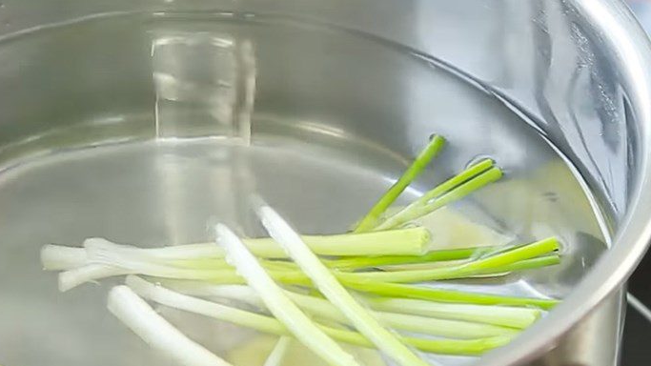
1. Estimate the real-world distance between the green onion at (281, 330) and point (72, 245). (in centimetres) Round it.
A straight line from the green onion at (281, 330) to point (72, 245) would be 8 cm long.
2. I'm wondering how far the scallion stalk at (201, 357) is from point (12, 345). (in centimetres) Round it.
The estimated distance from the scallion stalk at (201, 357) to point (12, 345) is 5 cm.
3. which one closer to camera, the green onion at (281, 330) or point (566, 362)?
Looking at the green onion at (281, 330) and point (566, 362), the camera sits closer to point (566, 362).
